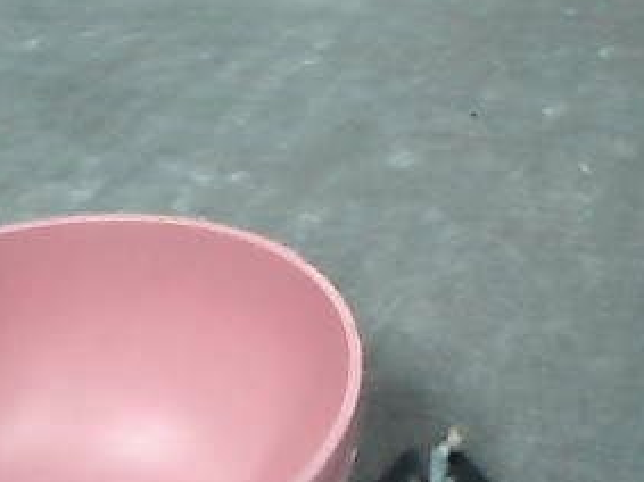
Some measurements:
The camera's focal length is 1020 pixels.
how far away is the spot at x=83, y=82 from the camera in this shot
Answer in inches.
The spot at x=83, y=82 sits about 23.1 inches away.

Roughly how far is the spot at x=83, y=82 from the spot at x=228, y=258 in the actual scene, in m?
Somewhere around 0.330 meters.

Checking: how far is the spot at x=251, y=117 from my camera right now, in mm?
Close to 530 millimeters.

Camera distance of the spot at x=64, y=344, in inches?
About 11.9 inches.

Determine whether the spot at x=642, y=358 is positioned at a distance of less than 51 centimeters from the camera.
yep

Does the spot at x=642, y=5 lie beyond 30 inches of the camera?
nope

